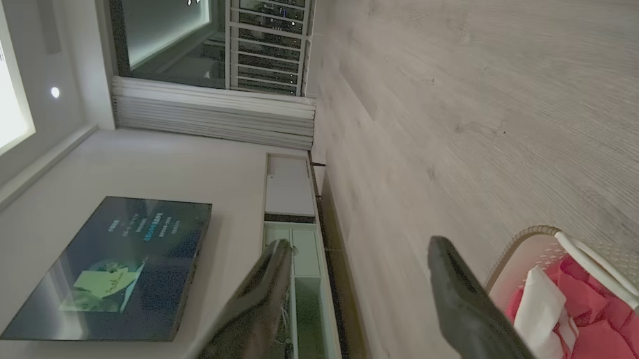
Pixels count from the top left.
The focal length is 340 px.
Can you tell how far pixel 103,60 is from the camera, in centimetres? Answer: It's 385.7 centimetres away.
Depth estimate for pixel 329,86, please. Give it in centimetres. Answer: The camera is 324.5 centimetres from pixel 329,86.
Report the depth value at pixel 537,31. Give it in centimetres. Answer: It's 64.4 centimetres away.
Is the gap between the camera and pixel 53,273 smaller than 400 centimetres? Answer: Yes.
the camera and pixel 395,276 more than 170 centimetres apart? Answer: No.
